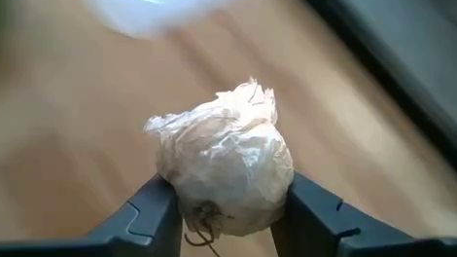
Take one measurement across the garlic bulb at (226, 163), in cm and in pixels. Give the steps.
Actual size: about 3.9 cm
Edges: (203, 103), (253, 232)
Size in the image = sqrt((253 - 203)^2 + (232 - 103)^2) = 138 px
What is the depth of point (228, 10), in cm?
25.7
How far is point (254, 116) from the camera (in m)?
0.09
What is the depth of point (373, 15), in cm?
32.0
